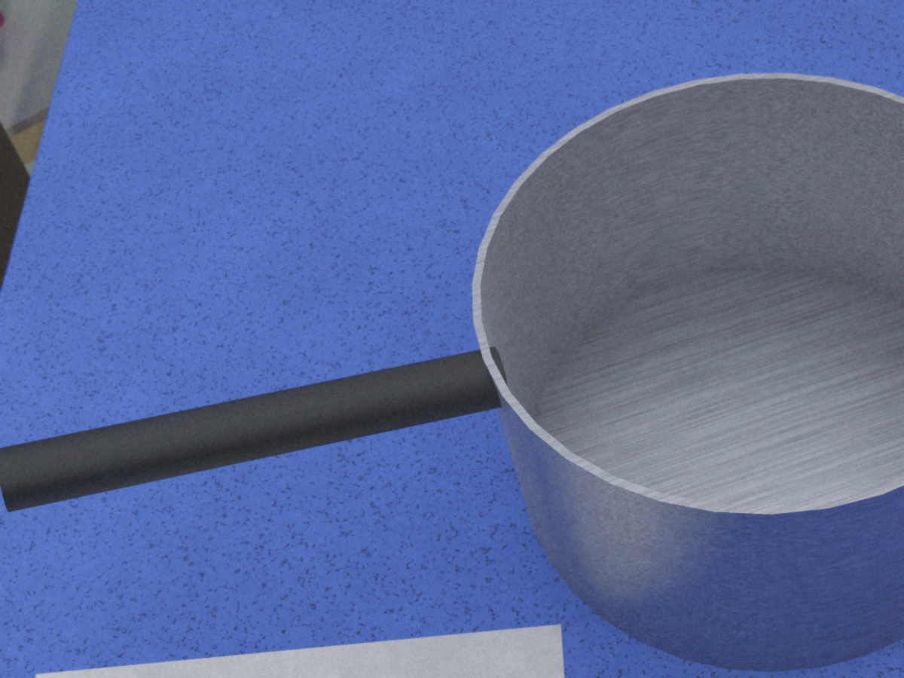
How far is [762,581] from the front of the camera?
1.695 ft

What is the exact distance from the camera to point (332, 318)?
0.714 metres

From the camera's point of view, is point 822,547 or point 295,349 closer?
point 822,547

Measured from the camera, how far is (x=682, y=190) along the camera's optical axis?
0.645 meters

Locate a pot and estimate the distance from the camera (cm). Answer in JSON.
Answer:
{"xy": [660, 365], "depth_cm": 66.1}

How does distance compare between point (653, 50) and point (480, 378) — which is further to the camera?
point (653, 50)

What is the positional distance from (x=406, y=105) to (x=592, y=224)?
7.56 inches

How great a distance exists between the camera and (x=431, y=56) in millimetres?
816

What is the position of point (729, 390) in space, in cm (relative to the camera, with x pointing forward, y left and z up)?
(64.7, -11.6, -2.2)

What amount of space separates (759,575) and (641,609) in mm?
63

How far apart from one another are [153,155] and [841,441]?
384 millimetres

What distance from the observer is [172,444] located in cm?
51.4

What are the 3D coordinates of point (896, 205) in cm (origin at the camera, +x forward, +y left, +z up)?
(62.0, -17.7, 5.3)

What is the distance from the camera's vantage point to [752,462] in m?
0.624

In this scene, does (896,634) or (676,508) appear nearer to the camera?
(676,508)

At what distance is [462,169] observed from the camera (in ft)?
2.493

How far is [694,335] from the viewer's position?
2.192 ft

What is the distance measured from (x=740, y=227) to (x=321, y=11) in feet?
0.992
